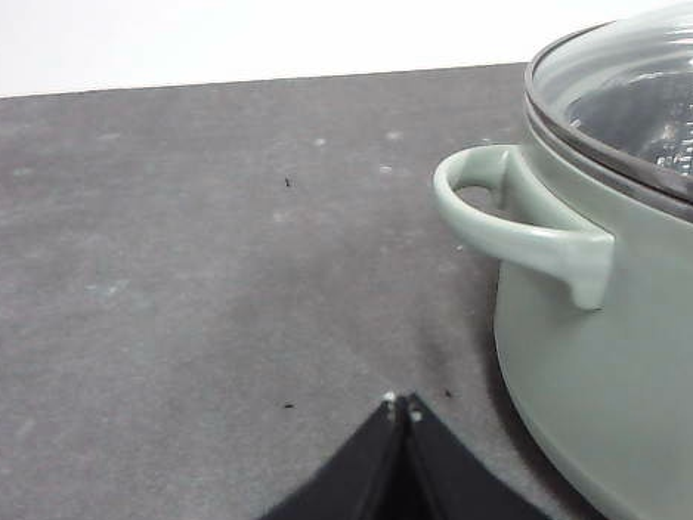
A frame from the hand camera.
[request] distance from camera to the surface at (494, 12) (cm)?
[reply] 73.0 cm
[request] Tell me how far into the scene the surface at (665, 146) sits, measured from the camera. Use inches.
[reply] 11.9 in
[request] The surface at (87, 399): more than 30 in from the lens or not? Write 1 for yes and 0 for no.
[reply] 0
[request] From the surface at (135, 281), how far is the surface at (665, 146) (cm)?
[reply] 29.7 cm
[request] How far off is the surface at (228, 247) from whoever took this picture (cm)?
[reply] 43.3 cm
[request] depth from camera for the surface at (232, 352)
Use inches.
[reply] 13.4 in
